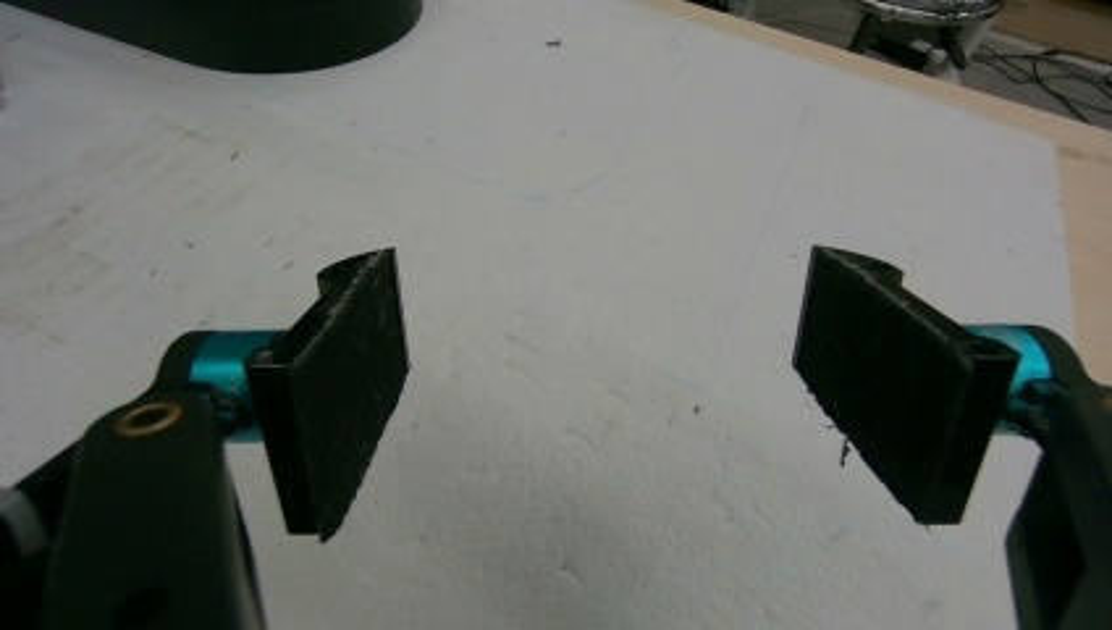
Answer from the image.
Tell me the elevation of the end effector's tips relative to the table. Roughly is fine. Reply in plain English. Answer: The fingertips are 6 cm off the table.
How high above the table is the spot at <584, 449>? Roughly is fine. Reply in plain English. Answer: Measured up from the table, the spot at <584, 449> is at 0 cm.
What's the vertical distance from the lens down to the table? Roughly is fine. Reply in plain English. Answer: The camera is 15 cm above the table.
